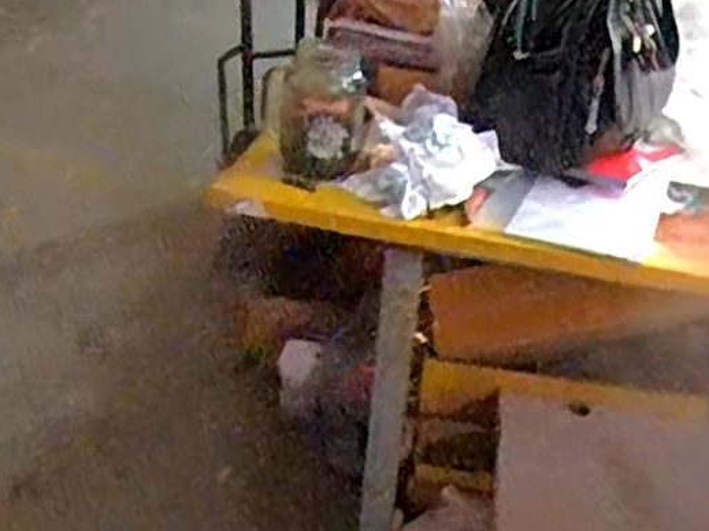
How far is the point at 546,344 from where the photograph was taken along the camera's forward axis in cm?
134.7

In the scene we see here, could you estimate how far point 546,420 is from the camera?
4.147 feet

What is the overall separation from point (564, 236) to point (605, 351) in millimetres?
539

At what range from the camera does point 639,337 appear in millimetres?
1334

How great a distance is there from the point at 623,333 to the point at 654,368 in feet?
0.23

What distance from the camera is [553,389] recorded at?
4.330ft

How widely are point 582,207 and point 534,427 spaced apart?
45.0 centimetres

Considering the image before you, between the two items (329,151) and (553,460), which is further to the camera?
(553,460)

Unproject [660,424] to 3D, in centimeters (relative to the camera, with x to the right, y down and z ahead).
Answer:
(42.1, 21.9, 126.2)

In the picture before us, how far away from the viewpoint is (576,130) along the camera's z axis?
0.89 meters

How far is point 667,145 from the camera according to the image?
3.282 feet

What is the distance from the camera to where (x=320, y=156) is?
93.3 centimetres

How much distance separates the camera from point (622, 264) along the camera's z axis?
33.78 inches

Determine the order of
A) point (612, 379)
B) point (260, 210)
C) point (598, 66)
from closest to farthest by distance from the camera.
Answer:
1. point (598, 66)
2. point (260, 210)
3. point (612, 379)

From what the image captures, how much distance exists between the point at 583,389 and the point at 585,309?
115mm

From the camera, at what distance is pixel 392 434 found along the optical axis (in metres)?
1.16

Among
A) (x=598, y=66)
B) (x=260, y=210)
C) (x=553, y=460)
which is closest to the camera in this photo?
(x=598, y=66)

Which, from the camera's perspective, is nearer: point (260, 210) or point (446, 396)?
point (260, 210)

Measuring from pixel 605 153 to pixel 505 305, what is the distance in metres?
0.44

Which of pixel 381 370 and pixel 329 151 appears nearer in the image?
pixel 329 151

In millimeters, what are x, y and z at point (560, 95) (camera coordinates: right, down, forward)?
(203, -167, 886)

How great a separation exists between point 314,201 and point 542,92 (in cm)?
25.5

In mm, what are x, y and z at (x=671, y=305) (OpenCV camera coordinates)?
(456, 58, 1313)
